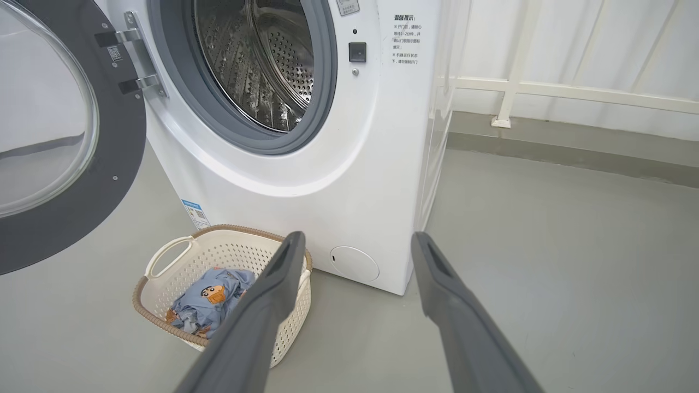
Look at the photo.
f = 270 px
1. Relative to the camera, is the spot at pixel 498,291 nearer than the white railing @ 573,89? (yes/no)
yes
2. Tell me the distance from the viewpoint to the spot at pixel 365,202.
0.420 meters
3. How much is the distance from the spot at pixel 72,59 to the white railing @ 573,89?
1.250 meters
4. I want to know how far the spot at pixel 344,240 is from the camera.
0.495 meters
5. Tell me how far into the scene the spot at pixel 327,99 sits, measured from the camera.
0.361 meters
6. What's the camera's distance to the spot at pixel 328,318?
0.524 meters
